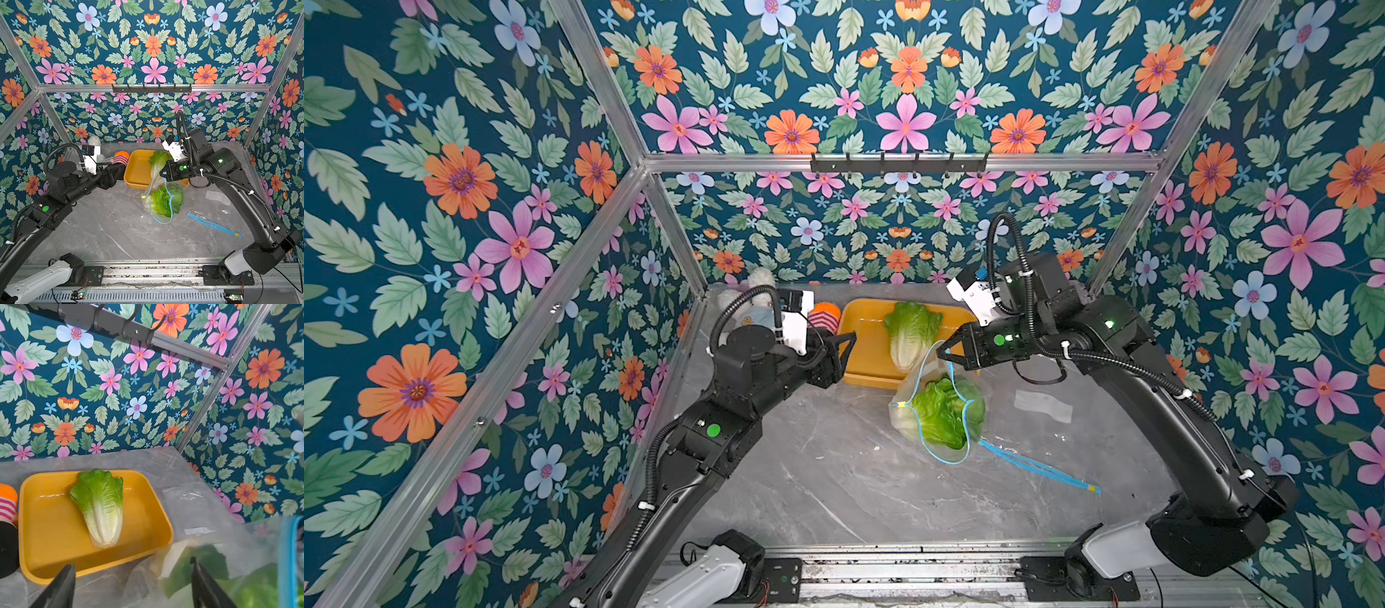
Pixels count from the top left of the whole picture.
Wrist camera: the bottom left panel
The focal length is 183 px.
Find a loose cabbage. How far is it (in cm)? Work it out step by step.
Location: (102, 509)
Edges: (78, 508), (122, 509)
Apparent size = √((122 − 78)² + (509 − 508)²) = 44 px
Actual size ≈ 11.0 cm
Distance = focal length × actual size ÷ apparent size = 183 × 11.0 ÷ 44 = 45.8 cm
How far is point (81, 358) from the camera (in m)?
0.475
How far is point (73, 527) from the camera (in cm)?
47.3
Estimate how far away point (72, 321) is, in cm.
40.2
